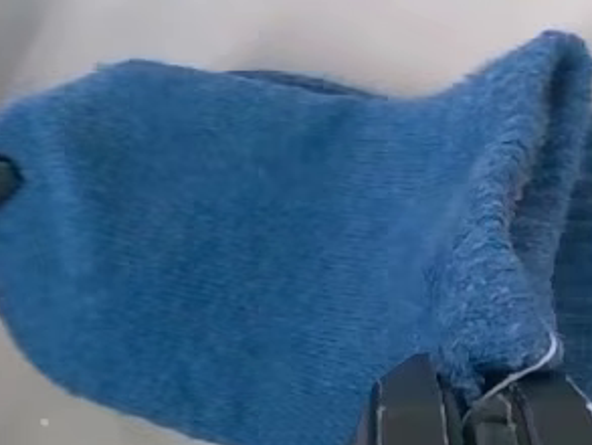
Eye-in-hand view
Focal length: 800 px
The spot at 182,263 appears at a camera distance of 6.4 inches.
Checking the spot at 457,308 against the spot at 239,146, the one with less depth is the spot at 457,308.
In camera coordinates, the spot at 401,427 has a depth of 2.8 inches.
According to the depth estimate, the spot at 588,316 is 5.3 inches from the camera.
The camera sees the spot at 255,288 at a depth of 6.2 inches.
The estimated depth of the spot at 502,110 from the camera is 4.9 inches.
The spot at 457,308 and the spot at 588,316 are 2.2 inches apart.
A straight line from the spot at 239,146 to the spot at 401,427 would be 4.0 inches long.
